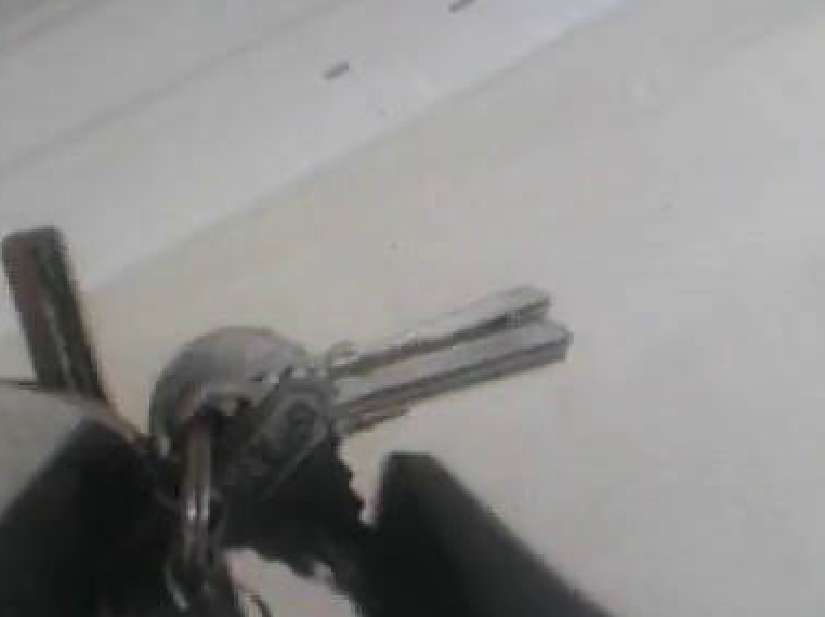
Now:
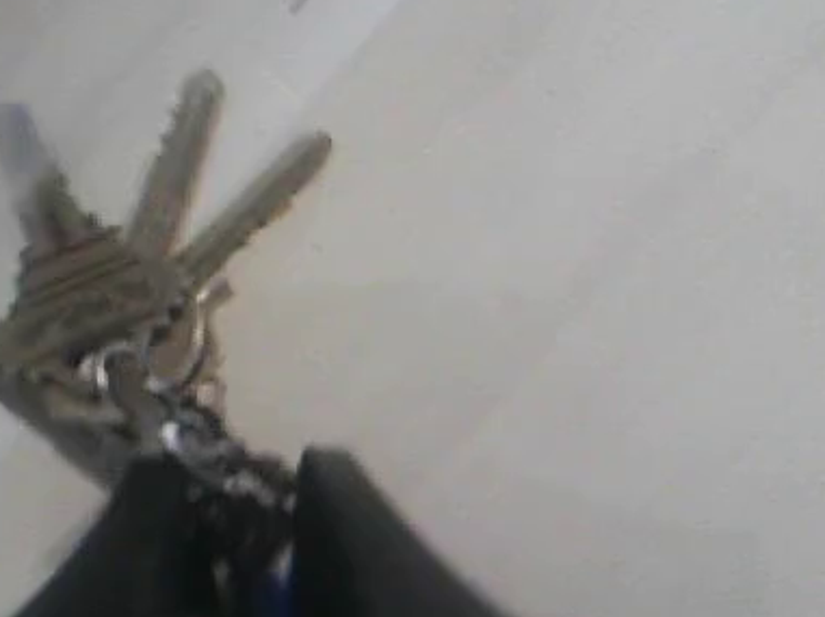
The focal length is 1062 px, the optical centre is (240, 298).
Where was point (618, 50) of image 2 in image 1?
[773, 142]
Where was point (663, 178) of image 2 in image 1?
[778, 283]
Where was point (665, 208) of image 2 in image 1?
[770, 314]
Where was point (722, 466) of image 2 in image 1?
[746, 591]
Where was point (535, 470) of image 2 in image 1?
[556, 535]
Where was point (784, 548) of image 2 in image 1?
out of view
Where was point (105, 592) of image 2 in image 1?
on the gripper
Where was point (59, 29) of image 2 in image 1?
out of view
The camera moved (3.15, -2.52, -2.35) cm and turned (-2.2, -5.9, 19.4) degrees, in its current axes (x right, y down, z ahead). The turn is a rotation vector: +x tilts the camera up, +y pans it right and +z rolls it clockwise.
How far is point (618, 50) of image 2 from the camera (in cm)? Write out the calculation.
In image 1: (773, 142)
Lens distortion: small
Without the rotation = (773, 142) rotated by (2.2, 5.9, -19.4) degrees = (825, -108)
Shift in x = 825 - 618 = 207 px
Pixels from centre = 825 - 240 = 585 px
Depth = (focal length * move right - pixels from centre * move ahead) / shift = (1062 * 3.15 - 585 * (-2.35)) / 207 = (3345.3 - (-1374.75)) / 207 = 4720.05 / 207 = 22.8 cm
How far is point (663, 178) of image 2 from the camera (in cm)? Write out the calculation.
In image 1: (778, 283)
Lens distortion: small
Without the rotation = (778, 283) rotated by (2.2, 5.9, -19.4) degrees = (879, 32)
Shift in x = 879 - 663 = 216 px
Pixels from centre = 879 - 240 = 639 px
Depth = (focal length * move right - pixels from centre * move ahead) / shift = (1062 * 3.15 - 639 * (-2.35)) / 216 = (3345.3 - (-1501.65)) / 216 = 4846.95 / 216 = 22.4 cm
